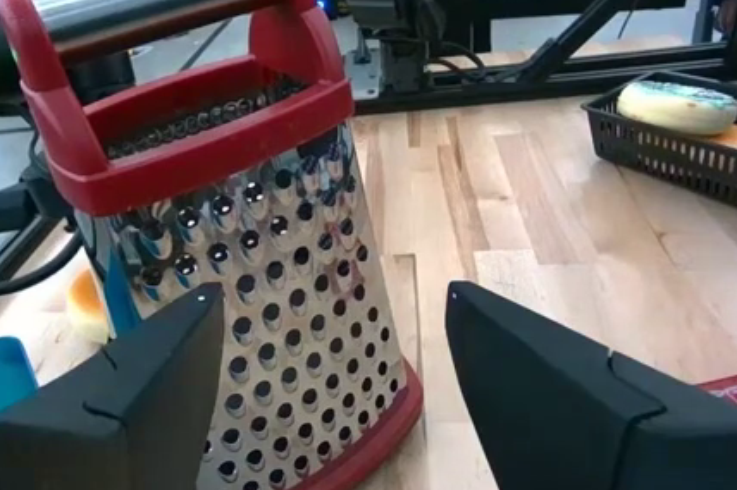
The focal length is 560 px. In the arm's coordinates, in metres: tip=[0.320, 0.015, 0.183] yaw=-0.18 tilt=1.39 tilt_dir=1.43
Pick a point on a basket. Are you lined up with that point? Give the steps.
Basket: at (727, 174)
Going straight down, the gripper lands: below the picture
Error right in the picture ≈ 0.291 m
Error up in the picture ≈ 0.283 m
Picture right, in the arm's axes = (cos(yaw), sin(yaw)) = (cos(-0.18), sin(-0.18)) = (0.984, -0.179)
Picture up, in the arm's axes = (-sin(yaw), cos(yaw)) = (0.179, 0.984)
Move = error right × picture right + error up × picture up = 0.291 × (0.984, -0.179) + 0.283 × (0.179, 0.984) = (0.337, 0.226) m
New position = tip + move = (0.320, 0.015) + (0.337, 0.226) = (0.657, 0.241) m
Length of the move = √(0.337² + 0.226²) = 0.406 m
Lined up (within 0.02 m)? 0.406 ≥ 0.02, so no
